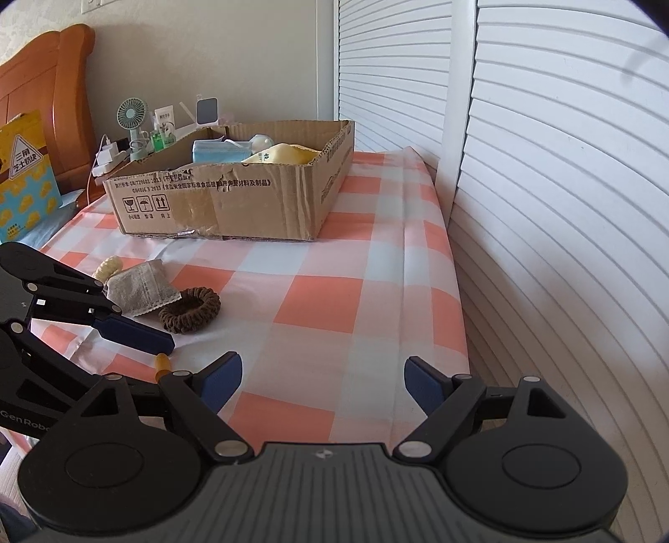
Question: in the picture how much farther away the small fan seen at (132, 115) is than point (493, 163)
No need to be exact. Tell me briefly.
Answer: 412 mm farther.

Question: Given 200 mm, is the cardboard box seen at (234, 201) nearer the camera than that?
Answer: No

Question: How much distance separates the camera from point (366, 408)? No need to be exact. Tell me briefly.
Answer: Maybe 163 mm.

